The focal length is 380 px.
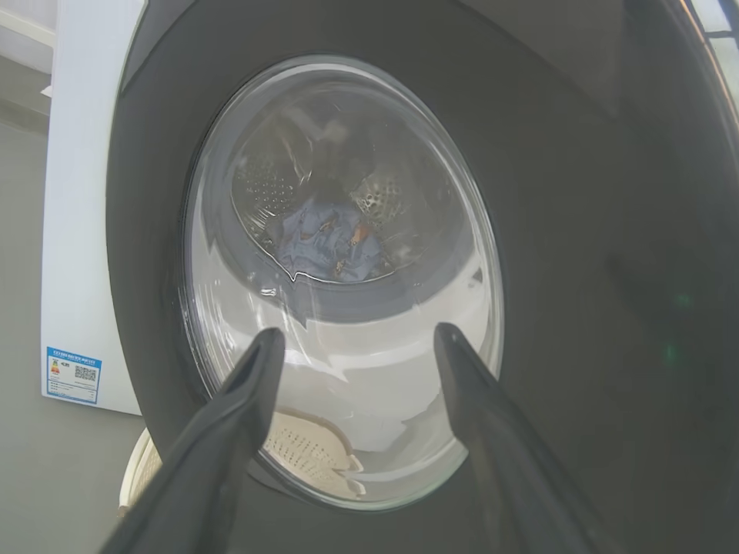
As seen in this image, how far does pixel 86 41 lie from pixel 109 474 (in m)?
0.506

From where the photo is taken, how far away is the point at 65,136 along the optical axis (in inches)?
12.69

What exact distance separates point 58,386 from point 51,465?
9.7 centimetres

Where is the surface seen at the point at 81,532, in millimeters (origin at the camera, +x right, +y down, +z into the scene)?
(-337, 299, 425)

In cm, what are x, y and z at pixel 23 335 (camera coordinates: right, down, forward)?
(-53.3, 9.0, 55.9)

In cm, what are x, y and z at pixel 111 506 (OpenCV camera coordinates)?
(-32.3, 28.8, 45.9)

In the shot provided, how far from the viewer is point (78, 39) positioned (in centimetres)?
27.9

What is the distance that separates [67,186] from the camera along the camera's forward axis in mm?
346

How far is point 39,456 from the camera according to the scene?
0.460m

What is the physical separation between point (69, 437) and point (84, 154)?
1.294ft

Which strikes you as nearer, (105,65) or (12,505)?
(105,65)

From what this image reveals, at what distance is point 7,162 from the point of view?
792mm

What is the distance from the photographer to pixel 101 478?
18.76 inches

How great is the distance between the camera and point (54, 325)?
0.434 metres

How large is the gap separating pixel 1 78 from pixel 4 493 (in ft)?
3.224

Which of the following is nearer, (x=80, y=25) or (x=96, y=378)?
(x=80, y=25)

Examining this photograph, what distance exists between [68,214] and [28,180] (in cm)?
63.6

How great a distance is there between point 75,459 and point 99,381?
10.4cm

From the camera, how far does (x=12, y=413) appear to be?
47.9 centimetres

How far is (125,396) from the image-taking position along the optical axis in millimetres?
513
